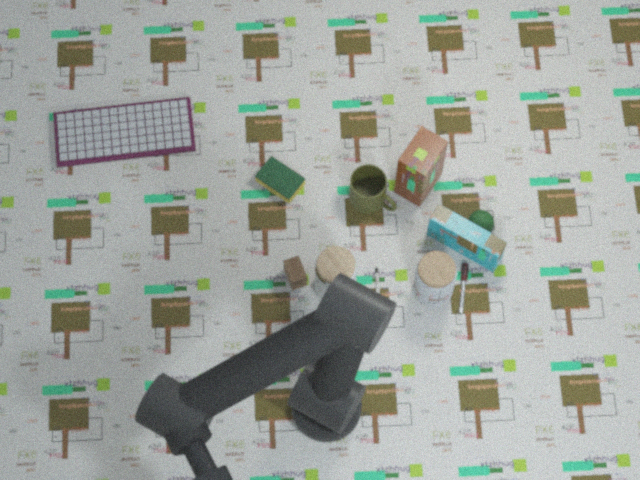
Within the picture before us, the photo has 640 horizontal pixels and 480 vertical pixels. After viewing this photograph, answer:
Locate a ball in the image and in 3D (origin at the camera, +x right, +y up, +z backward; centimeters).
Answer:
(482, 219), at (33.8, 4.3, -294.5)

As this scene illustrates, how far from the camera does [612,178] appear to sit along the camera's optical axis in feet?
9.985

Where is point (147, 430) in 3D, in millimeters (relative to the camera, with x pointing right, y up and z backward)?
(-345, -382, -2833)

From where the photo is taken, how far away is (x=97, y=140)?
10.033ft

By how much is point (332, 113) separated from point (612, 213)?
2.104ft

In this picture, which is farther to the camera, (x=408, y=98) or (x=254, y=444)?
(x=408, y=98)

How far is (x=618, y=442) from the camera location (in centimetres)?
282.6

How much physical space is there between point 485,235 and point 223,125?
630 mm

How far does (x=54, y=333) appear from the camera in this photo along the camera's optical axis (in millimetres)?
2909

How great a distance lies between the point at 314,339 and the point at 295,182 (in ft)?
1.811

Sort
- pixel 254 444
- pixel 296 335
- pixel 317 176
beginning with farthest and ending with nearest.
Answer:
1. pixel 317 176
2. pixel 254 444
3. pixel 296 335

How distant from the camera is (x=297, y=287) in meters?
2.938

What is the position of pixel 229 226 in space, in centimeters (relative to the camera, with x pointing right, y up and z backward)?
(-19.2, 2.9, -299.9)

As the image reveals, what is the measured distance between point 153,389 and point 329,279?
42.6 cm

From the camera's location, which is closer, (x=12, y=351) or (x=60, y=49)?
(x=12, y=351)

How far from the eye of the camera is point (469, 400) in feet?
9.375

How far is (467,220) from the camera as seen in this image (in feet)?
9.543

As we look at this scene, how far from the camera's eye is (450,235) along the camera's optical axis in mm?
2923

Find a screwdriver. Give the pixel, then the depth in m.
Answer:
(463, 279), 2.940 m
